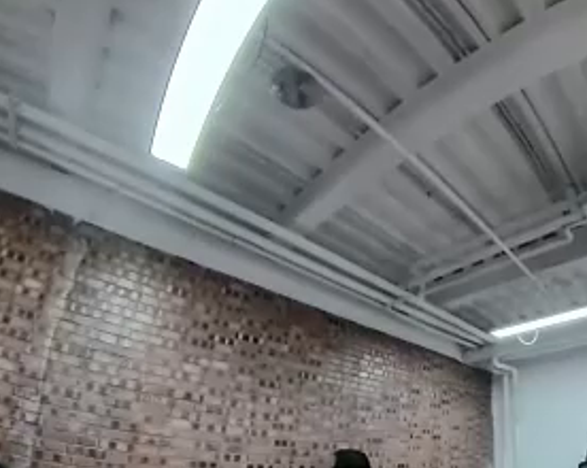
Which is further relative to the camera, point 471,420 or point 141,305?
point 471,420

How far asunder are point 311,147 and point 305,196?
32.8 centimetres

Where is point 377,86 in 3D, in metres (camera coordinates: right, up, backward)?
(0.380, 0.785, -1.685)

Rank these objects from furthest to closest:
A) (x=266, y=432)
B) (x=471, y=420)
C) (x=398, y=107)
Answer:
(x=471, y=420)
(x=266, y=432)
(x=398, y=107)

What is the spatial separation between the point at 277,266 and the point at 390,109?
1463mm

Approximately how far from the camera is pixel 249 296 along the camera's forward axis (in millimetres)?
2457

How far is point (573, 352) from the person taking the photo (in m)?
2.64

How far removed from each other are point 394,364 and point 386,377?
0.18 metres

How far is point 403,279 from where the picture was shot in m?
3.04

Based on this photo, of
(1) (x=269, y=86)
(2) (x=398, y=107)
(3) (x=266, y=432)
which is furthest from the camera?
(3) (x=266, y=432)

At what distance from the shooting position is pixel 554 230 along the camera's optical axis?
68.60 inches

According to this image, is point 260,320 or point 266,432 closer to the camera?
point 266,432

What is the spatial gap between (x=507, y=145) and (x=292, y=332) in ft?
6.51

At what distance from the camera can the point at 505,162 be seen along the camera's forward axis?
5.742 ft

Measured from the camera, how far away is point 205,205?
2.23 meters

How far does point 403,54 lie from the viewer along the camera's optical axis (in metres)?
1.51

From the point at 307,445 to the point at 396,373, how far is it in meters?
1.18

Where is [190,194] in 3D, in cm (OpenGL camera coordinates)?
(-64.5, 25.6, -220.7)

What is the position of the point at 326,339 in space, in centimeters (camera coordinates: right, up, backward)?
(24.0, -85.2, -259.3)

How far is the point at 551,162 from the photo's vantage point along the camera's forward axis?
5.271 feet

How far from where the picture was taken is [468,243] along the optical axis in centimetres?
222.9

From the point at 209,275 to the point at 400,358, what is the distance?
75.29 inches

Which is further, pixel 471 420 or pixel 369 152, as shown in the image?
pixel 471 420
